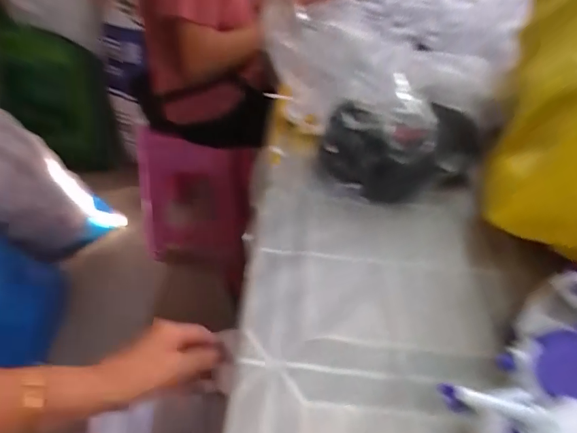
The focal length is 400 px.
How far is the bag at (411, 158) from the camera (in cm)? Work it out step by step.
Edges: (319, 149), (482, 151)
Real size ~ 21.3 cm
Size in the image = sqrt((482 - 319)**2 + (151 - 149)**2) = 163 px
Distance = focal length * real size / size in the image = 400 * 21.3 / 163 = 52.3 cm
